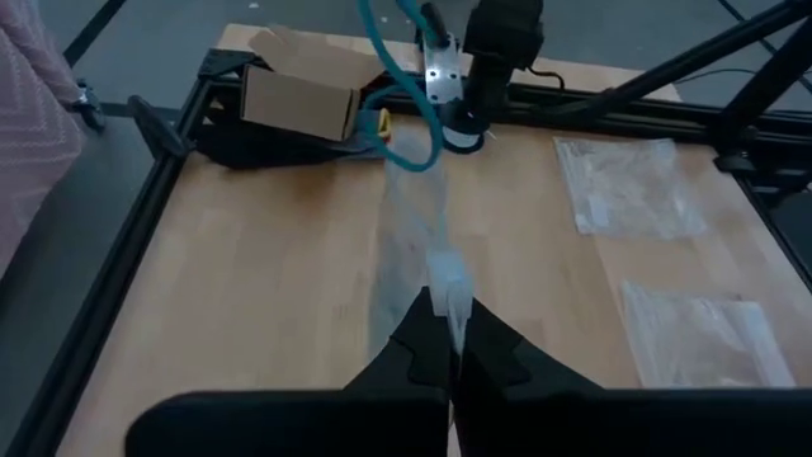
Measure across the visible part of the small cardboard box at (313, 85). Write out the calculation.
Physical size ≈ 10.9 cm
Endpoints: (246, 68), (359, 97)
Apparent size = √((359 - 246)² + (97 - 68)²) = 117 px
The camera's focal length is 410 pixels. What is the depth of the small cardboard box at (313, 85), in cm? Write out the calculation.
Depth = focal length · physical size / apparent size = 410 · 10.9 / 117 = 38.2 cm
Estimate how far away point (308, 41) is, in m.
0.59
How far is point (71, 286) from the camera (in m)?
1.05
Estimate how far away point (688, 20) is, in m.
2.58
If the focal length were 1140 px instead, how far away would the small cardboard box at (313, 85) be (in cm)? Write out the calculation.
Depth = focal length · physical size / apparent size = 1140 · 10.9 / 117 = 106.2 cm
